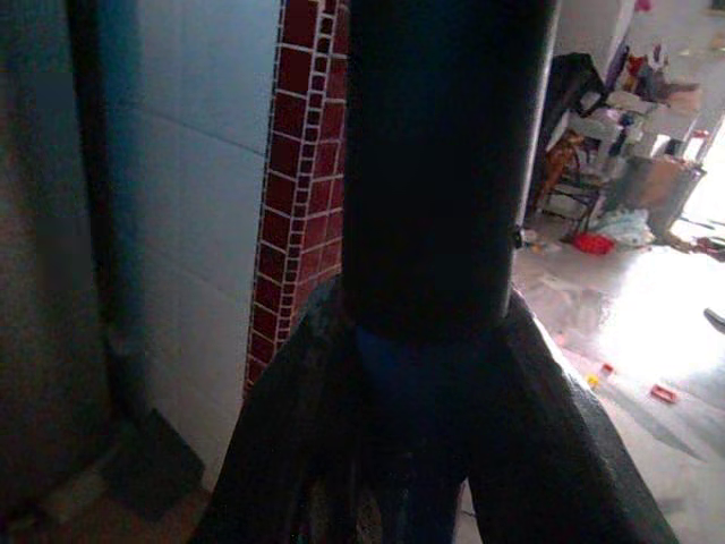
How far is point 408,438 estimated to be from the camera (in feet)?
0.238

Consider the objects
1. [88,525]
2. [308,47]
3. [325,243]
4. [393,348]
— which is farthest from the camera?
[88,525]

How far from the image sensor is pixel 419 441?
0.073 m

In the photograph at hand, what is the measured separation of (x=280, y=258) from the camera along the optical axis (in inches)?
23.65

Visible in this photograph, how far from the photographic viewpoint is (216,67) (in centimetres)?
57.8

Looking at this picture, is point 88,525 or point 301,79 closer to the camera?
point 301,79

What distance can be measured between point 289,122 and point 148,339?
570 millimetres

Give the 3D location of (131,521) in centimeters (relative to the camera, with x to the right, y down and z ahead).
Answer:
(-44.1, 48.7, 88.2)

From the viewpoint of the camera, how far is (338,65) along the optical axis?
1.682 feet

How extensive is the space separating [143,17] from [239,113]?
0.218 m

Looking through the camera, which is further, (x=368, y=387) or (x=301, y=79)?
(x=301, y=79)

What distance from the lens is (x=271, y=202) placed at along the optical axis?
58.2 centimetres

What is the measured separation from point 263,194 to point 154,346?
467mm

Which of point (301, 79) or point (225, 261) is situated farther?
point (225, 261)

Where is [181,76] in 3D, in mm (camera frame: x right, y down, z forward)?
(-244, -258, 623)

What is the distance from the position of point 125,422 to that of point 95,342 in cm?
25.2

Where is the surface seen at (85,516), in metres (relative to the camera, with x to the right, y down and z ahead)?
(-0.526, 0.472, 0.877)

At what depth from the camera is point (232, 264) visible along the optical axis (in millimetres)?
666

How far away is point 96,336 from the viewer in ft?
2.687

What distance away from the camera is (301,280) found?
0.630 metres

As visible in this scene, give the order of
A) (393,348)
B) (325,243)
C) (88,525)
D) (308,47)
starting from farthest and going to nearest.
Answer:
(88,525)
(325,243)
(308,47)
(393,348)

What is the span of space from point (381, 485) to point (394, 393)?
20 millimetres

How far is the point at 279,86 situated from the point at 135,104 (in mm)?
317
